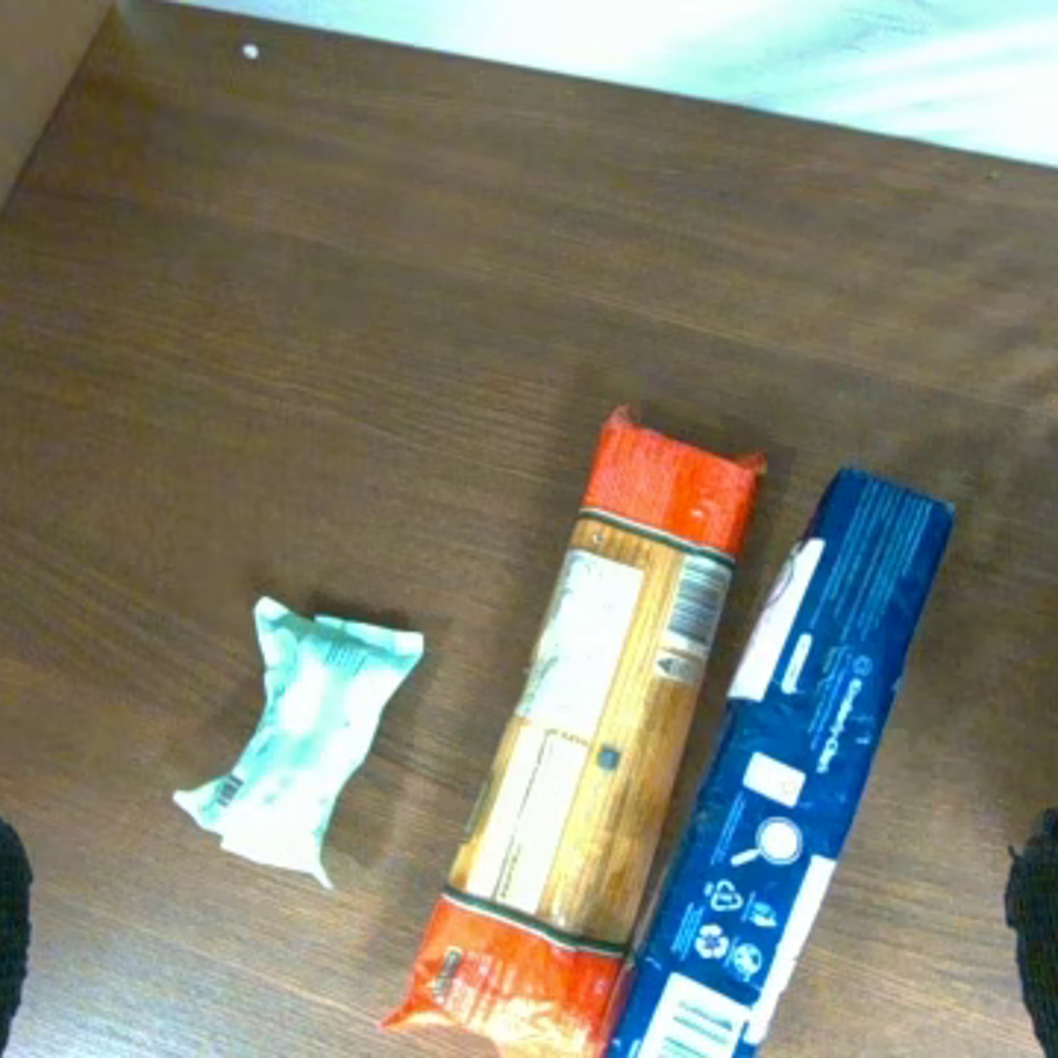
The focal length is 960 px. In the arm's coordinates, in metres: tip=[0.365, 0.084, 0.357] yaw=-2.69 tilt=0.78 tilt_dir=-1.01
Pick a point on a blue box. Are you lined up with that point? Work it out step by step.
Blue box: pixel (827, 650)
Spot straight below the gripper: (631, 848)
Error right in the picture ≈ 0.081 m
Error up in the picture ≈ 0.078 m
Picture right, in the arm's axes = (cos(yaw), sin(yaw)) = (cos(-2.69), sin(-2.69)) = (-0.900, -0.436)
Picture up, in the arm's axes = (-sin(yaw), cos(yaw)) = (0.436, -0.900)
Move = error right × picture right + error up × picture up = 0.081 × (-0.900, -0.436) + 0.078 × (0.436, -0.900) = (-0.039, -0.106) m
Goal = tip + move = (0.365, 0.084) + (-0.039, -0.106) = (0.326, -0.022) m
Length of the move = √((-0.039)² + (-0.106)²) = 0.113 m
Lined up (within 0.02 m)? 0.113 ≥ 0.02, so no
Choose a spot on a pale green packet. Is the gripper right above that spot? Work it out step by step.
Pale green packet: pixel (336, 662)
Spot straight below the gripper: (631, 848)
Error right in the picture ≈ -0.137 m
Error up in the picture ≈ 0.081 m
Picture right, in the arm's axes = (cos(yaw), sin(yaw)) = (cos(-2.69), sin(-2.69)) = (-0.900, -0.436)
Picture up, in the arm's axes = (-sin(yaw), cos(yaw)) = (0.436, -0.900)
Move = error right × picture right + error up × picture up = -0.137 × (-0.900, -0.436) + 0.081 × (0.436, -0.900) = (0.159, -0.013) m
Goal = tip + move = (0.365, 0.084) + (0.159, -0.013) = (0.524, 0.071) m
Length of the move = √(0.159² + (-0.013)²) = 0.160 m
Lined up (within 0.02 m)? 0.160 ≥ 0.02, so no
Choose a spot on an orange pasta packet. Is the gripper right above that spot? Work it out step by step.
Orange pasta packet: pixel (539, 906)
Spot straight below the gripper: (631, 848)
Error right in the picture ≈ -0.040 m
Error up in the picture ≈ -0.024 m
Picture right, in the arm's axes = (cos(yaw), sin(yaw)) = (cos(-2.69), sin(-2.69)) = (-0.900, -0.436)
Picture up, in the arm's axes = (-sin(yaw), cos(yaw)) = (0.436, -0.900)
Move = error right × picture right + error up × picture up = -0.040 × (-0.900, -0.436) + (-0.024) × (0.436, -0.900) = (0.026, 0.039) m
Goal = tip + move = (0.365, 0.084) + (0.026, 0.039) = (0.391, 0.123) m
Length of the move = √(0.026² + 0.039²) = 0.047 m
Lined up (within 0.02 m)? 0.047 ≥ 0.02, so no
